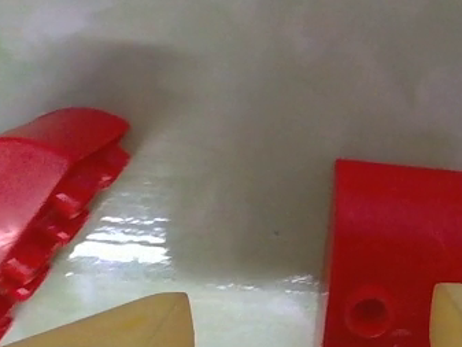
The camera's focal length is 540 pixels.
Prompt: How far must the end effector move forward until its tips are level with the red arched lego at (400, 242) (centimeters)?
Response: Roughly 1.4 cm.

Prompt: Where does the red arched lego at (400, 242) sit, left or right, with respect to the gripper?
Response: For the red arched lego at (400, 242), it's right.

